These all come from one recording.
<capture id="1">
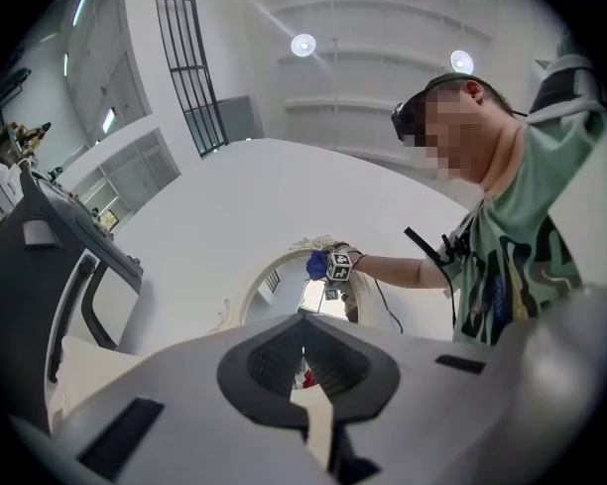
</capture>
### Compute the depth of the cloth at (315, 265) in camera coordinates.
25.1 inches.

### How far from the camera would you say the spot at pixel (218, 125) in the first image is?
88.6 inches.

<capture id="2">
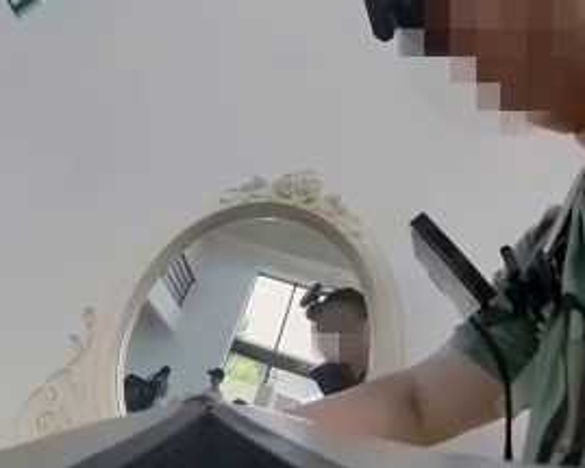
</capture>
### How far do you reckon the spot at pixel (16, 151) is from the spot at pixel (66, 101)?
10.9 inches.

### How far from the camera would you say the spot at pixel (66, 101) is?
38.2 inches.

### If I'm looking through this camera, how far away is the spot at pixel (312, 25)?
49.9 inches.

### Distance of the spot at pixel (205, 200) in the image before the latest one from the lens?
45.7 inches.

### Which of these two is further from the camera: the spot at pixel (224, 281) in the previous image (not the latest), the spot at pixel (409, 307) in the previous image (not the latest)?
The spot at pixel (224, 281) in the previous image (not the latest).

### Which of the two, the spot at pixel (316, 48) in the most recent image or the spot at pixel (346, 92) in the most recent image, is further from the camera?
The spot at pixel (316, 48) in the most recent image.

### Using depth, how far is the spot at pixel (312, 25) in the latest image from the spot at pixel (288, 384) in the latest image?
52.5 inches.

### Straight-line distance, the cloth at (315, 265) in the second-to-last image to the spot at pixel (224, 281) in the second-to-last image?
17.2 inches.

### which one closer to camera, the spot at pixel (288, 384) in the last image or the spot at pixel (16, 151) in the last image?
The spot at pixel (288, 384) in the last image.

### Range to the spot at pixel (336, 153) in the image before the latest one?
63.6 inches.

